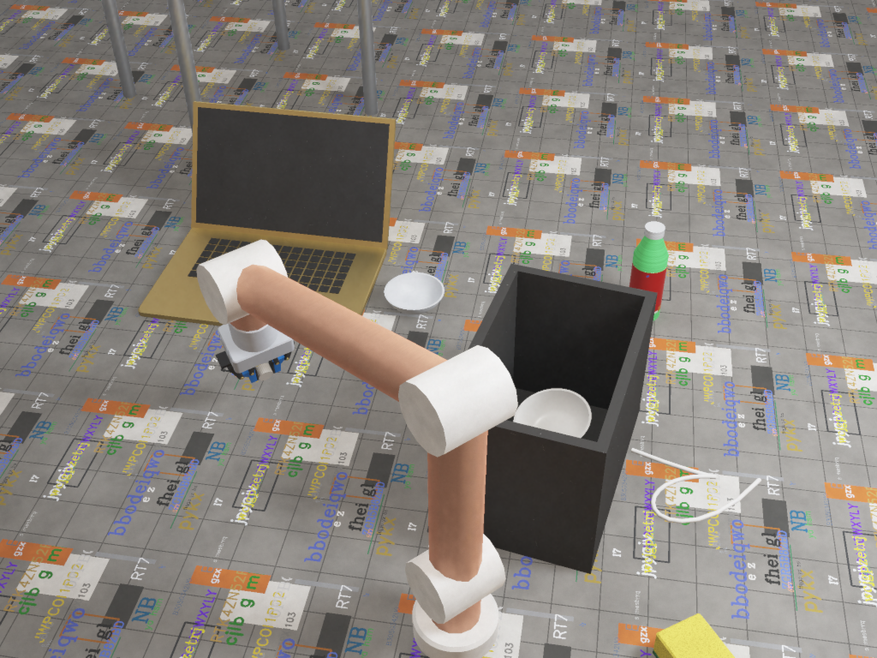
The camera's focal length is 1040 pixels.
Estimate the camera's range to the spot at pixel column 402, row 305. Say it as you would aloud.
One hundred sixty-nine centimetres
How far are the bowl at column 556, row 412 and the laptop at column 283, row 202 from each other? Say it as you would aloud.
Sixty-eight centimetres
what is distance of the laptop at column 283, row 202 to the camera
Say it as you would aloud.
One hundred eighty-one centimetres
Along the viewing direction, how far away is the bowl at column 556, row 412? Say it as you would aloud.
One hundred forty-one centimetres
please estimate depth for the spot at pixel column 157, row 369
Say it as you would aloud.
One hundred fifty-nine centimetres
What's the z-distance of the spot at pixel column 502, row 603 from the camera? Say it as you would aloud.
One hundred twenty-six centimetres
